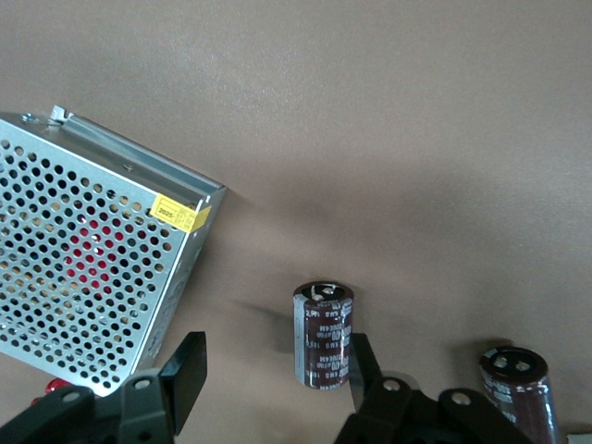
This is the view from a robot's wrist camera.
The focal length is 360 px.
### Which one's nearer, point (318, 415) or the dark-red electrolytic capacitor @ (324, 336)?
Looks like the dark-red electrolytic capacitor @ (324, 336).

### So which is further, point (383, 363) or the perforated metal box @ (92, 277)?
Looks like point (383, 363).

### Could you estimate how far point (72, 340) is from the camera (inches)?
Around 6.7 in.

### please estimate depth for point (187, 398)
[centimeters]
13.2 cm or so.

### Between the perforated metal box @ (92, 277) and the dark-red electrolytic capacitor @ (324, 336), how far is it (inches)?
~4.3 in

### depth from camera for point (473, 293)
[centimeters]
Its depth is about 18.8 cm.

